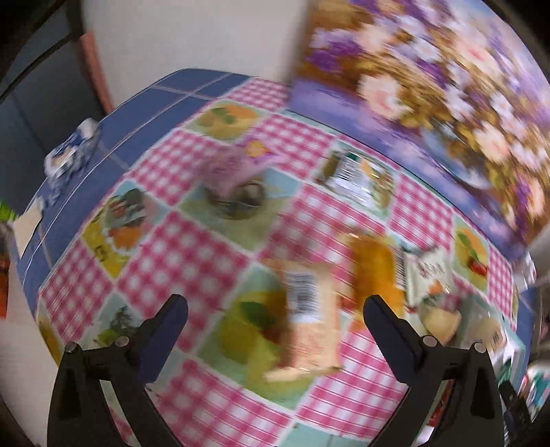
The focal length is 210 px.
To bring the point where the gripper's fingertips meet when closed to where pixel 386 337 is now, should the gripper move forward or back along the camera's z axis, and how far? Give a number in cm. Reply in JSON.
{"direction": "back", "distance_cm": 5.3}

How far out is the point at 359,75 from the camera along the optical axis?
241 mm

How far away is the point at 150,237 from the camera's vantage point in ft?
0.749

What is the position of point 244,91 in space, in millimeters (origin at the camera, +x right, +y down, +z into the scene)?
(-65, -313, 380)

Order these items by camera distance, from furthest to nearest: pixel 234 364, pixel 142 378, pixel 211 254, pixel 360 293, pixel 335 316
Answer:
pixel 211 254, pixel 360 293, pixel 234 364, pixel 335 316, pixel 142 378

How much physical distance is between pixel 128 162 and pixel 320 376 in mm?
414

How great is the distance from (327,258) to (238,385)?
16.6 centimetres

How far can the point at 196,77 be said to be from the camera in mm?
429

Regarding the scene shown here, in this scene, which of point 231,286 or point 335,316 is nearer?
point 335,316

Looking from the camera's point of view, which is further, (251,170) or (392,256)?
(251,170)

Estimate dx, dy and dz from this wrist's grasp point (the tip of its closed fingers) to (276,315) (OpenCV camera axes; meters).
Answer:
(0.002, 0.045, 0.070)

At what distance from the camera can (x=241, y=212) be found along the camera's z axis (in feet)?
0.817

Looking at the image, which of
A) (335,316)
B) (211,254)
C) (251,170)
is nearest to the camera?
(335,316)

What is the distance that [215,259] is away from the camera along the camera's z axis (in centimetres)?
22.2

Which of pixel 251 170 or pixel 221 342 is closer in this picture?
pixel 221 342

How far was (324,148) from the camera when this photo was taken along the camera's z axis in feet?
1.001

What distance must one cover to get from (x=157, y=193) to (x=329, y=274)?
0.797 ft

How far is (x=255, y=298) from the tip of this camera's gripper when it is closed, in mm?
84

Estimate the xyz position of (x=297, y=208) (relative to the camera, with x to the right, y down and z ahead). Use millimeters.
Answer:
(28, -33, 255)

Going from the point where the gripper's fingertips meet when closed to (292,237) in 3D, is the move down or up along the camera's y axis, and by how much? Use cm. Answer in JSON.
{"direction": "up", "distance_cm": 3.3}

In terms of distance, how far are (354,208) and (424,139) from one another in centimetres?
18.4

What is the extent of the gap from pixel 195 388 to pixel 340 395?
14.8 cm

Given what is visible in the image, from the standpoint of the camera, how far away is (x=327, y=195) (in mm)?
265

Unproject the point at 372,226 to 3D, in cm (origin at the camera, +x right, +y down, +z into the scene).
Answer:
(12.5, -1.2, 24.9)

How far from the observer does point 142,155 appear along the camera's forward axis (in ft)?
0.950

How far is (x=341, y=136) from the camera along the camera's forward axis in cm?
32.4

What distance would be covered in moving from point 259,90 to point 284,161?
23.9 cm
